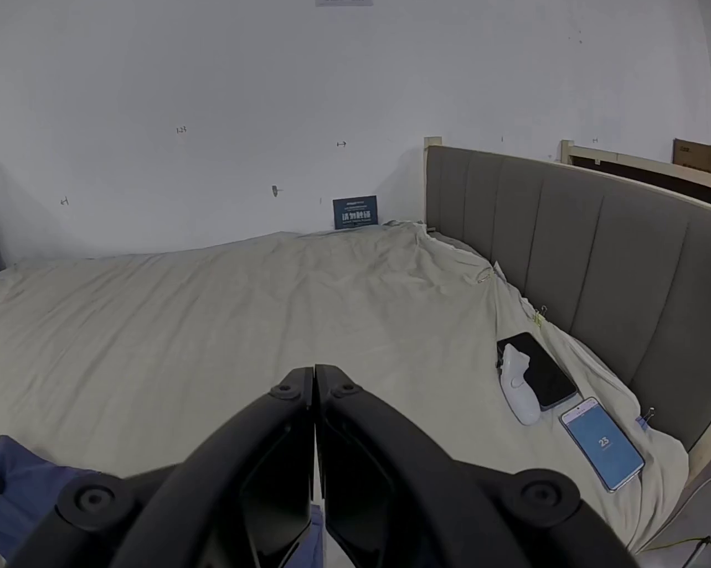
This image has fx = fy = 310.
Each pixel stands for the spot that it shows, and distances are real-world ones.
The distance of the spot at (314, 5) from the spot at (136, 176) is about 38.1 inches.
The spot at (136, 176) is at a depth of 38.6 inches.
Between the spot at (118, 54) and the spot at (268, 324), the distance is 47.0 inches.
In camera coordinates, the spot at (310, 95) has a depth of 39.3 inches.
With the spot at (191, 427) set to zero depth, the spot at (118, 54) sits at 12.9 inches.
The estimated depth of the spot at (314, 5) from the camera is 32.7 inches.
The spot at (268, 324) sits 25.3 inches from the camera.
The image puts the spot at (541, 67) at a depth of 42.7 inches.
